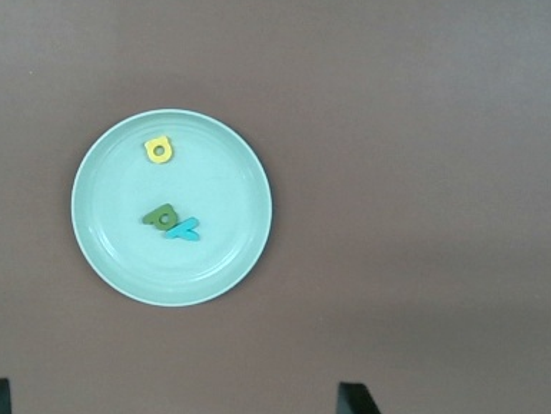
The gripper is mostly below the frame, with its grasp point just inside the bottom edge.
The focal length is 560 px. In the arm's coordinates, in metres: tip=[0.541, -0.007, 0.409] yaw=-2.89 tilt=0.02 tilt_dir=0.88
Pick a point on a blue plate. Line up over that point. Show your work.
Blue plate: at (213, 182)
Where the gripper would land: (206, 201)
Offset right in the image ≈ 0.008 m
Offset up in the image ≈ 0.019 m
Image right, in the arm's axes = (cos(yaw), sin(yaw)) = (cos(-2.89), sin(-2.89)) = (-0.969, -0.249)
Image up, in the arm's axes = (-sin(yaw), cos(yaw)) = (0.249, -0.969)
Move = offset right × image right + offset up × image up = 0.008 × (-0.969, -0.249) + 0.019 × (0.249, -0.969) = (-0.003, -0.020) m
Goal = tip + move = (0.541, -0.007) + (-0.003, -0.020) = (0.538, -0.027) m
Length of the move = √((-0.003)² + (-0.020)²) = 0.02022 m
Lined up to begin with (within 0.02 m)? 0.02022 ≥ 0.02, so no
